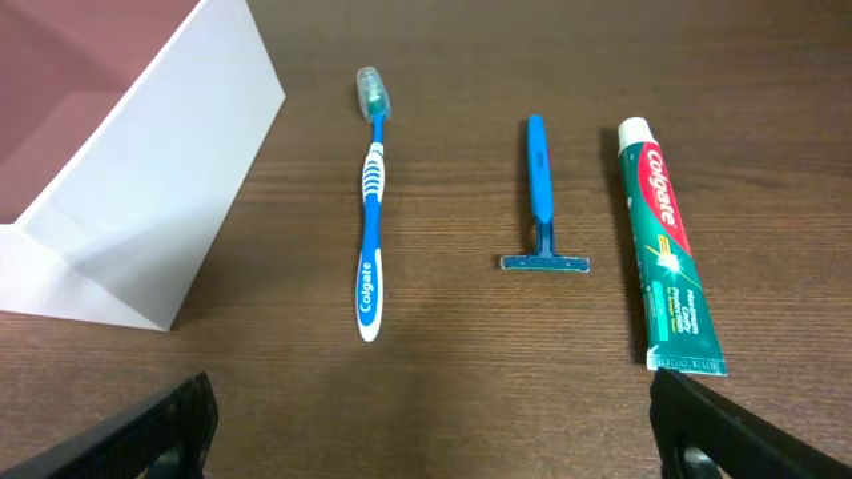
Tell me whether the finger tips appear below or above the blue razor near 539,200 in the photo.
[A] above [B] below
B
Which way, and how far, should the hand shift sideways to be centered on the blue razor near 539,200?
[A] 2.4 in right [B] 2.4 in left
A
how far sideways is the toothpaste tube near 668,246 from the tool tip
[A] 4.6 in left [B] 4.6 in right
B
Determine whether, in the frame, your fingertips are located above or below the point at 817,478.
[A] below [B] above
B
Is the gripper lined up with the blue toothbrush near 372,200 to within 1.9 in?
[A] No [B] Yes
B
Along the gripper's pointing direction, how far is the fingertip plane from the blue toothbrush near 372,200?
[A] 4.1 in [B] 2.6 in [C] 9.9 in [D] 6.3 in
D
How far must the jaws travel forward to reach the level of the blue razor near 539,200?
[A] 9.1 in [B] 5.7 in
B
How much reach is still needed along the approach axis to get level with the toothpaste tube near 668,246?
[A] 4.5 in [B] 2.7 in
A
